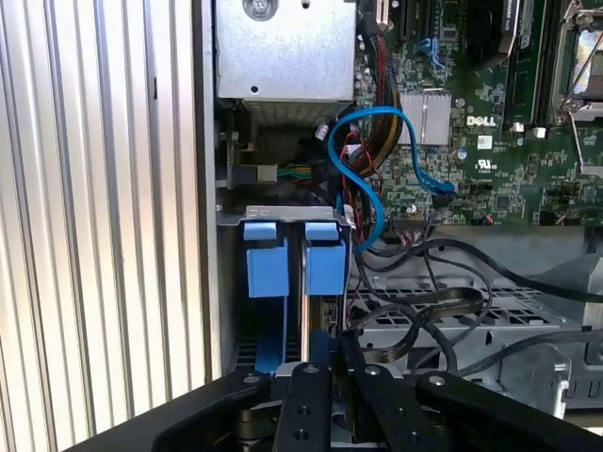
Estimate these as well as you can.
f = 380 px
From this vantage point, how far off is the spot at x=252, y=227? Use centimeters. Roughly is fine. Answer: 19 cm
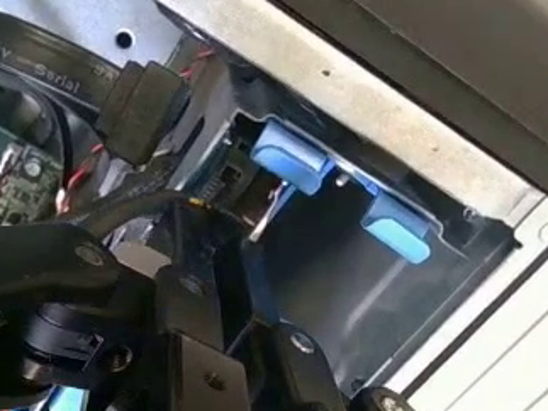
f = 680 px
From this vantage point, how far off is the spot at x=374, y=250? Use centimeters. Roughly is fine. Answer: 21 cm
